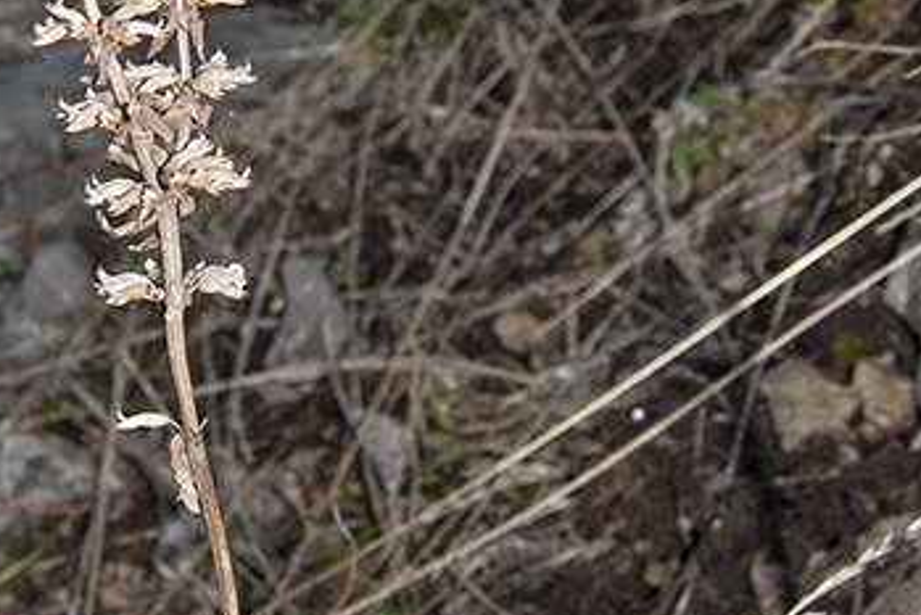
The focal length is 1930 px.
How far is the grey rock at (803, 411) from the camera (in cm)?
240.2
